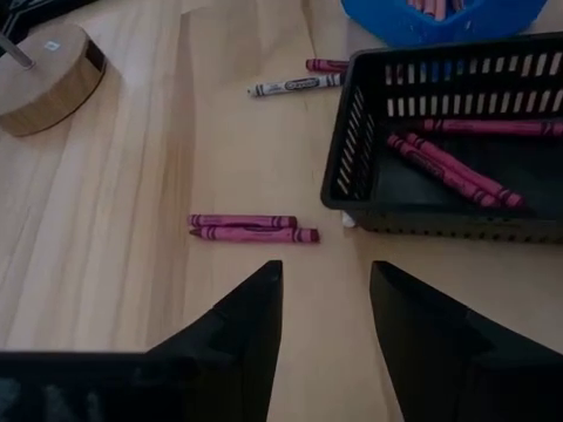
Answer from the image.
Could you tell me how far to the left or right the grey crayon at (x=293, y=86) is from the fingers? Measure in metres.
Answer:
left by 0.013
Quick one: in the hand's frame, is the grey crayon at (x=293, y=86) up or down from the tool line, and how far? Measure in metres.
Answer:
up by 0.048
The grey crayon at (x=293, y=86) — depth? Measure in metres. Digits only.
Answer:
0.310
